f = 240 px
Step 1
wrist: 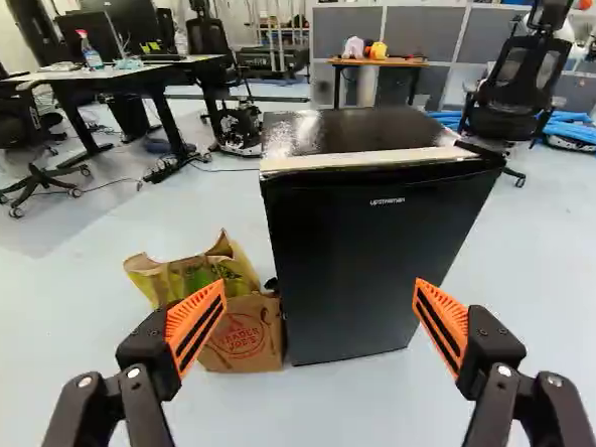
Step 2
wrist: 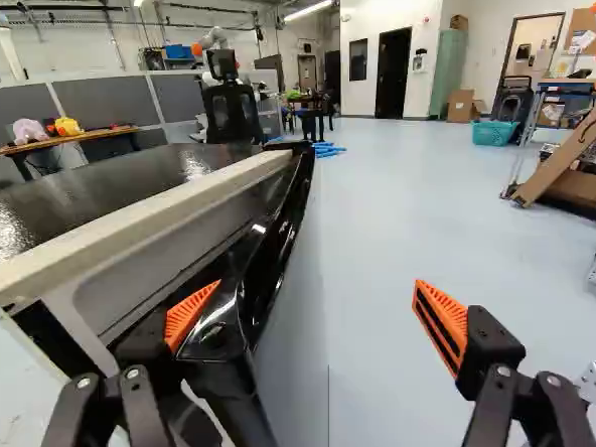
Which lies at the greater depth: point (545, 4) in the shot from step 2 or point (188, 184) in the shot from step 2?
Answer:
Point (545, 4) in the shot from step 2, by depth.
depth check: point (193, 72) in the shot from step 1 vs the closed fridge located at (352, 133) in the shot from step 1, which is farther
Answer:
The more distant is point (193, 72) in the shot from step 1.
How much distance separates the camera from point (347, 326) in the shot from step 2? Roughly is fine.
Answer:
3 ft or so.
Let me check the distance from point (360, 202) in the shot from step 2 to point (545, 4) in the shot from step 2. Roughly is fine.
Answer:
About 19 ft, straight-line.
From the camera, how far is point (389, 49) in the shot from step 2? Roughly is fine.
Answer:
Its depth is about 19 ft.
